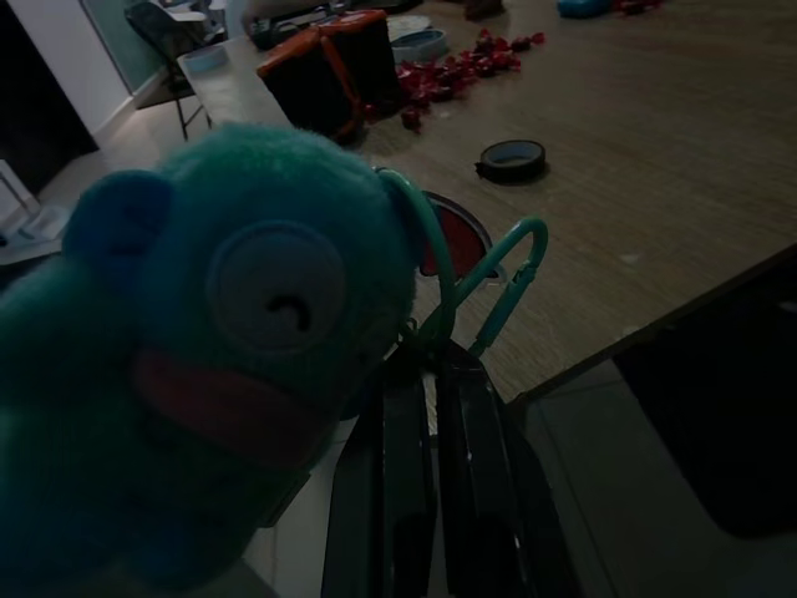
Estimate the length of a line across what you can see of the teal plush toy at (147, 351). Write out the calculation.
Real size: about 6.1 cm
Edge pixels: (41, 266), (303, 476)
Size in the image = sqrt((303 - 41)^2 + (476 - 266)^2) = 336 px
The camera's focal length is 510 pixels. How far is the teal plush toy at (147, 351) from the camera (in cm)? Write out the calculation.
Distance = focal length * real size / size in the image = 510 * 6.1 / 336 = 9.3 cm
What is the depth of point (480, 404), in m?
0.08
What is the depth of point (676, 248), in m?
0.26
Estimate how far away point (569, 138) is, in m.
0.39
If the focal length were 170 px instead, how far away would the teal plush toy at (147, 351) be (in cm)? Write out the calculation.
Distance = focal length * real size / size in the image = 170 * 6.1 / 336 = 3.1 cm
